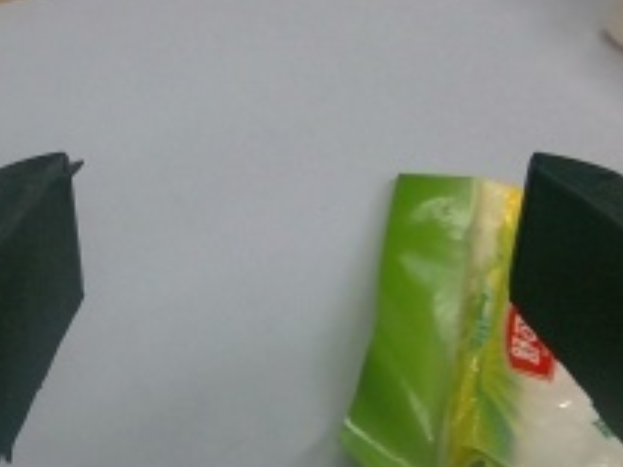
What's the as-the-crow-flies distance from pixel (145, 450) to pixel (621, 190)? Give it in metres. 0.160
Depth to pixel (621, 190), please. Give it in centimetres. 9.7
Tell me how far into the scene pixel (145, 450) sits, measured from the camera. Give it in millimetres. 201
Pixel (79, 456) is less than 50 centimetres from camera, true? Yes.
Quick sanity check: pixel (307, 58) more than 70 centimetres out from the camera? No.
